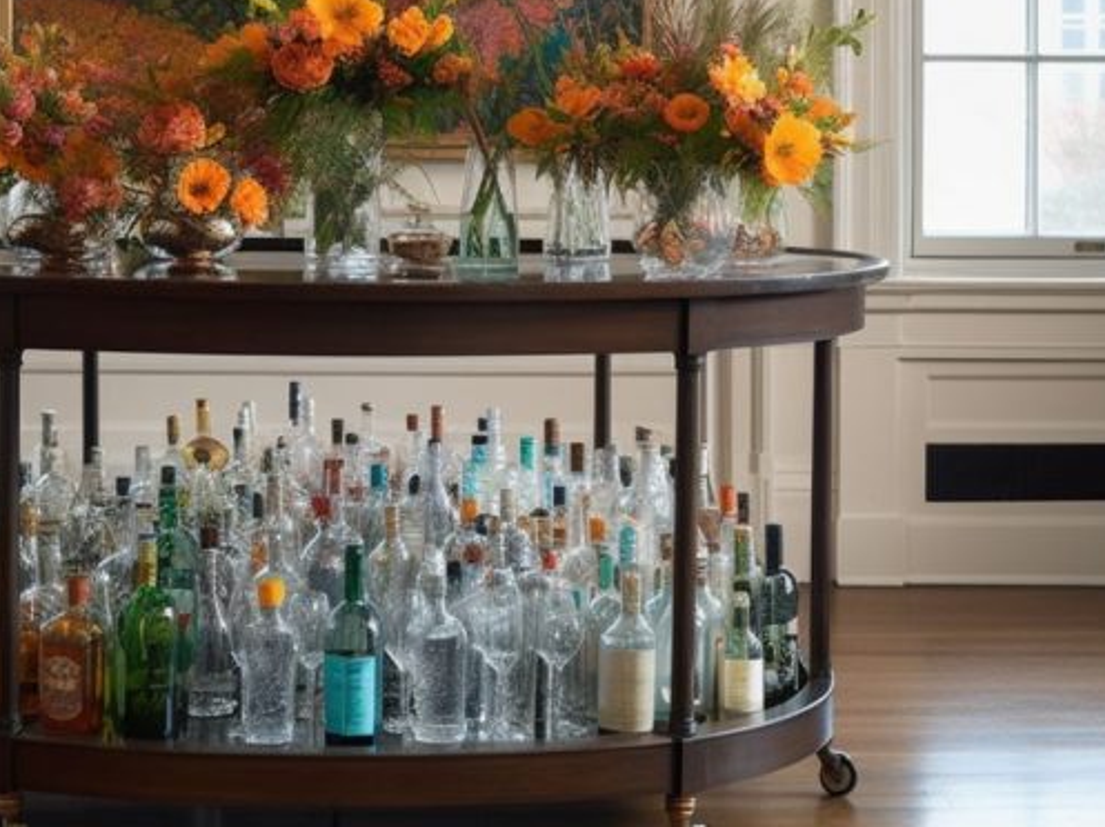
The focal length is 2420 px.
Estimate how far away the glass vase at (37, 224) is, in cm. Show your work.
Endpoints: (0, 216), (117, 256)
Physical size: about 20.4 cm
Size in pixels = sqrt((117 - 0)^2 + (256 - 216)^2) = 124 px
Depth = focal length * physical size / size in pixels = 2420 * 20.4 / 124 = 398.1 cm
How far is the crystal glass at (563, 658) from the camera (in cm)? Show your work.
Endpoints: (560, 576), (560, 741)
Physical size: about 25.2 cm
Size in pixels = 741 - 576 = 165 px
Depth = focal length * physical size / size in pixels = 2420 * 25.2 / 165 = 369.6 cm
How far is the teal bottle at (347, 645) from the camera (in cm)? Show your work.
Endpoints: (352, 545), (351, 745)
Physical size: about 29.7 cm
Size in pixels = sqrt((352 - 351)^2 + (745 - 545)^2) = 200 px
Depth = focal length * physical size / size in pixels = 2420 * 29.7 / 200 = 359.4 cm
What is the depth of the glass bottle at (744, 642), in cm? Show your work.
Endpoints: (741, 583), (741, 718)
Physical size: about 21.4 cm
Size in pixels = 718 - 583 = 135 px
Depth = focal length * physical size / size in pixels = 2420 * 21.4 / 135 = 383.6 cm
